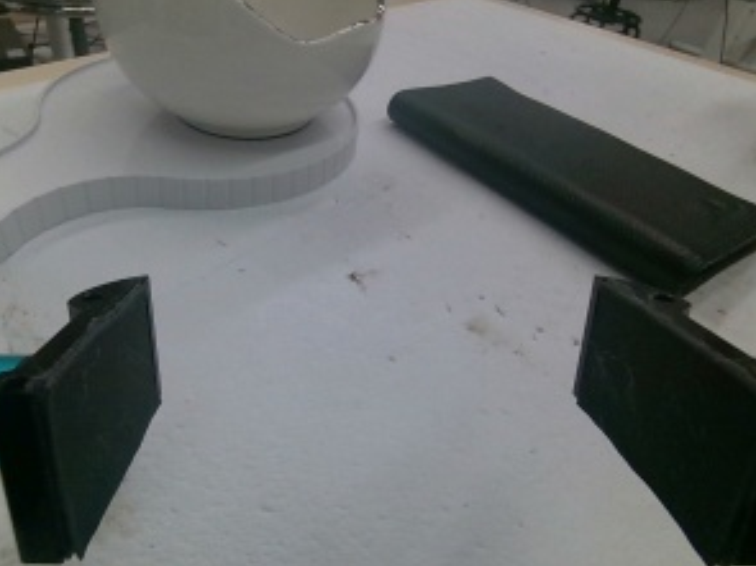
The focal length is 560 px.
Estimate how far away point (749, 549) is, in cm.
6.9
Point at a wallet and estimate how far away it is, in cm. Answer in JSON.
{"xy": [670, 229], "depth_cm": 24.3}
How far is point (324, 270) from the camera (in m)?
0.229
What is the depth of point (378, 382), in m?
0.187
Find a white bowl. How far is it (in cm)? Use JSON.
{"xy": [244, 62], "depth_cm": 22.8}
